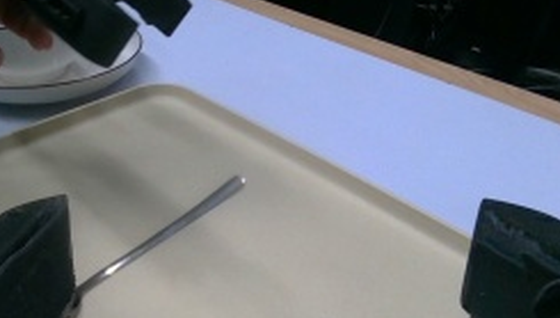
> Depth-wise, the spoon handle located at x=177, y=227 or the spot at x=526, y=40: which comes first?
The spoon handle located at x=177, y=227 is closest.
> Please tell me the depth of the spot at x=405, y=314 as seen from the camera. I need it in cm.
I'd say 25.9 centimetres.
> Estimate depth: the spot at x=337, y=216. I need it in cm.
I'd estimate 31.9 centimetres.
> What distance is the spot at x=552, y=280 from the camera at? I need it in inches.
The camera is 3.0 inches from the spot at x=552, y=280.
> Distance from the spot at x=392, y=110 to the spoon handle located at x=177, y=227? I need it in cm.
Estimated: 23.6 centimetres.
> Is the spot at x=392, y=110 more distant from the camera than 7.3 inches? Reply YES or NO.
YES
